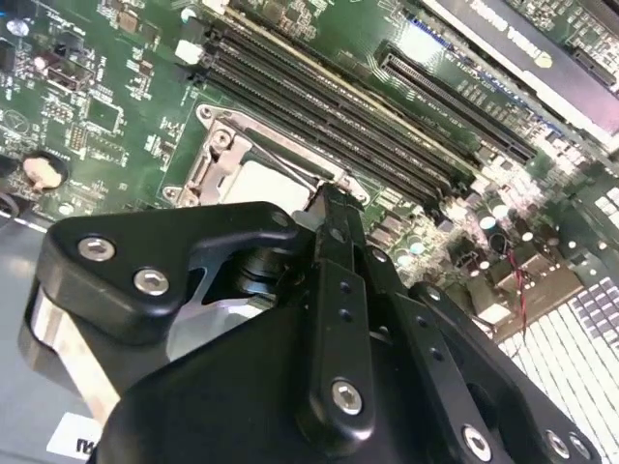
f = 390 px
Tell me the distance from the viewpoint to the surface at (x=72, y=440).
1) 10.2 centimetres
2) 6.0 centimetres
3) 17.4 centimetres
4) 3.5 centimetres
3) 17.4 centimetres
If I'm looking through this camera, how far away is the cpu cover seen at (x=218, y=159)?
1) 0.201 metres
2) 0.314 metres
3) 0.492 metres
1) 0.201 metres
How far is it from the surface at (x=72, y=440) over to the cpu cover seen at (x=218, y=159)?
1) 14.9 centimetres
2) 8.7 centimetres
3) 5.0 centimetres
1) 14.9 centimetres
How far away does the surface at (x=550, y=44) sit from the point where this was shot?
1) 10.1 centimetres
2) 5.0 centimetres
1) 10.1 centimetres
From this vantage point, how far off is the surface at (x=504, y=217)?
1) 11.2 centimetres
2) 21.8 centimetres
2) 21.8 centimetres
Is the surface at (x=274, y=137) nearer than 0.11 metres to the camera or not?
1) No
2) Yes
1) No
